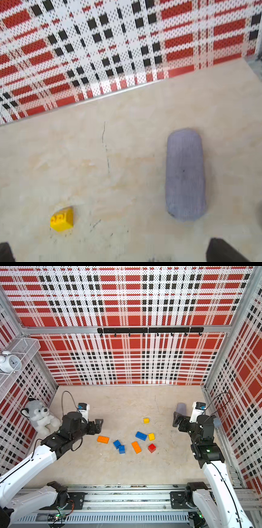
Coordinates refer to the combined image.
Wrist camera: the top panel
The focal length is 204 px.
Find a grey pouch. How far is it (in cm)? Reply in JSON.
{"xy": [185, 173], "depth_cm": 32.9}
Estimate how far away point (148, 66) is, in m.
0.57
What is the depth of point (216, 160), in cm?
36.8
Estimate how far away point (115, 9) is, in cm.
46.9
